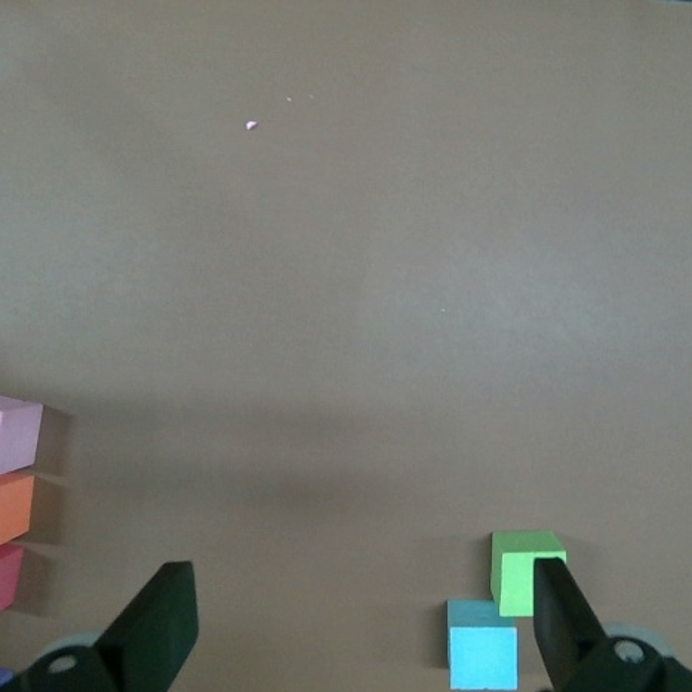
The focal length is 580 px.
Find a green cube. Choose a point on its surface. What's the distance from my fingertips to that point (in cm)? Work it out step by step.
Where the fingertips would meet: pixel (365, 566), depth ≈ 16.4 cm
Green cube: pixel (516, 549), depth ≈ 53.0 cm
Ahead = object depth − fingertip depth = 53.0 − 16.4 = 36.6 cm
Right of the fingertips ≈ 11.5 cm
Down from the fingertips ≈ 11.7 cm
Total distance = √(ahead² + right² + down²) = √(36.6² + 11.5² + 11.7²) = 40.1 cm
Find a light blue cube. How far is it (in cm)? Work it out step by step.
Location: (483, 637)
Edges: (448, 645), (516, 645)
Apparent size = 516 − 448 = 68 px
Physical size ≈ 6.2 cm
Distance = focal length × physical size ÷ apparent size = 580 × 6.2 ÷ 68 = 52.9 cm
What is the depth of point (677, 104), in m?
0.56
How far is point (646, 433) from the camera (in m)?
0.57
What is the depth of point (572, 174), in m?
0.57
